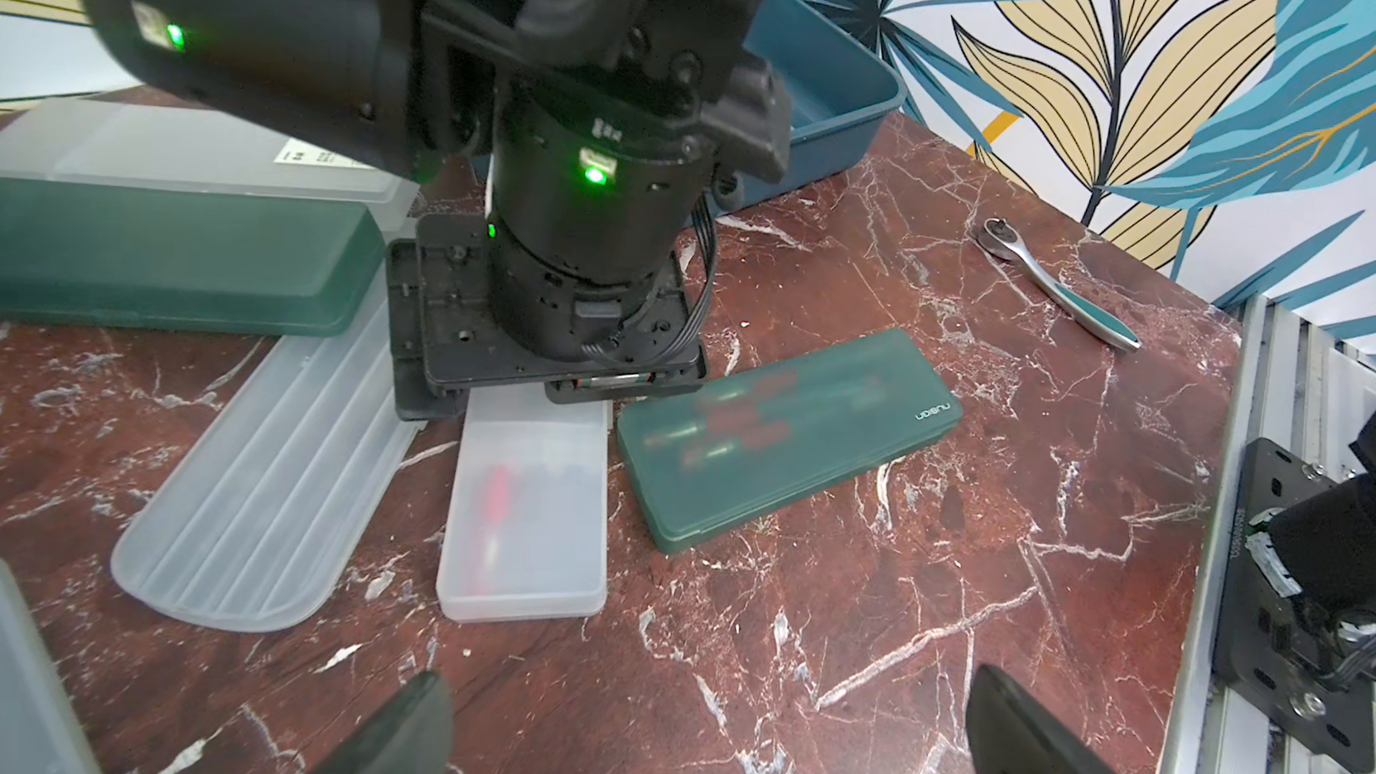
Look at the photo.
The width of the dark green case seen at (782,429) is 7.2 centimetres.
From the lens, the dark green case seen at (782,429) is about 30.3 centimetres away.
